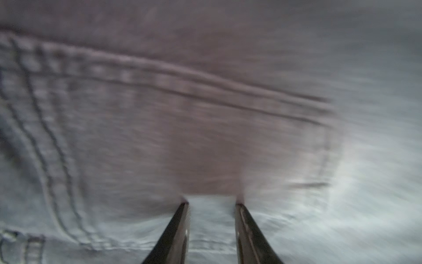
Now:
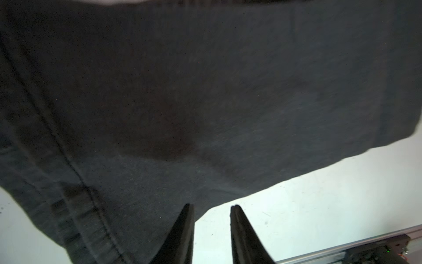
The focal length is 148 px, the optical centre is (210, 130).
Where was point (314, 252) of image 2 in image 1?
out of view
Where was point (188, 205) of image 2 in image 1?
on the gripper
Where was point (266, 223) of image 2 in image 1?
out of view
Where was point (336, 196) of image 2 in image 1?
out of view
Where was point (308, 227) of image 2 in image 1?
out of view
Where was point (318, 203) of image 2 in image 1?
out of view
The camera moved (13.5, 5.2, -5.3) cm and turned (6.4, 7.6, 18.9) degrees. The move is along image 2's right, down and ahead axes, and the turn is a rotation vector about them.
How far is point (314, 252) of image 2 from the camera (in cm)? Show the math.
Same point in image 1: out of view, so can't triangulate
Estimated depth ≈ 30.8 cm
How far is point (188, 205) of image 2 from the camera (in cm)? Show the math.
Same point in image 1: it moves with the camera, so can't triangulate
Estimated depth ≈ 8.9 cm
